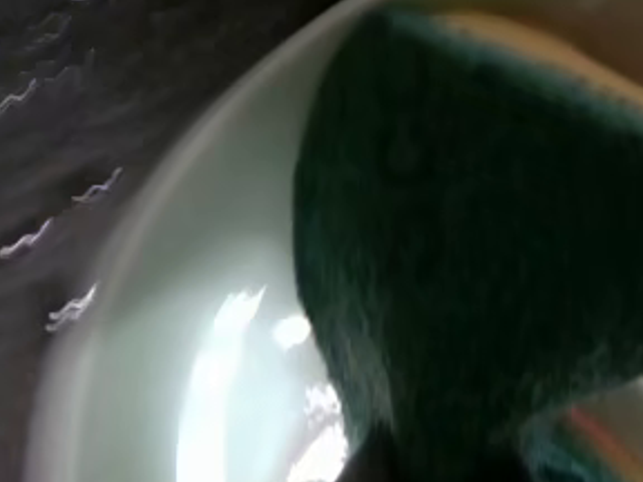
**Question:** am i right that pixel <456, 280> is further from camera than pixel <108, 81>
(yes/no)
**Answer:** No.

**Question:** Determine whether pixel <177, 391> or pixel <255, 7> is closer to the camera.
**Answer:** Pixel <255, 7>.

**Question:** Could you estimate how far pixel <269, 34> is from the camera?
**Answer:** Approx. 9.8 centimetres.

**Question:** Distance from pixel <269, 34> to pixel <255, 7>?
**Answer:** Approx. 0.4 centimetres.

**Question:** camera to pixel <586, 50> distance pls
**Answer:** Approx. 9.0 centimetres.

